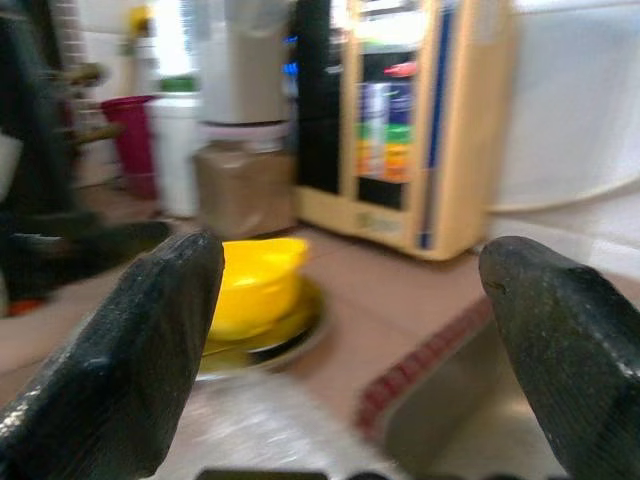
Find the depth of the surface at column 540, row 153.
From the viewpoint of this photo, the surface at column 540, row 153 is 18.4 in away.

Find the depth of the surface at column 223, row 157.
From the viewpoint of this photo, the surface at column 223, row 157 is 18.5 in away.

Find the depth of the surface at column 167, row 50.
From the viewpoint of this photo, the surface at column 167, row 50 is 21.5 in away.

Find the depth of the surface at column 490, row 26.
From the viewpoint of this photo, the surface at column 490, row 26 is 14.2 in away.

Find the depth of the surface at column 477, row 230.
From the viewpoint of this photo, the surface at column 477, row 230 is 18.2 in away.

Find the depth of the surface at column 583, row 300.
From the viewpoint of this photo, the surface at column 583, row 300 is 2.6 in away.

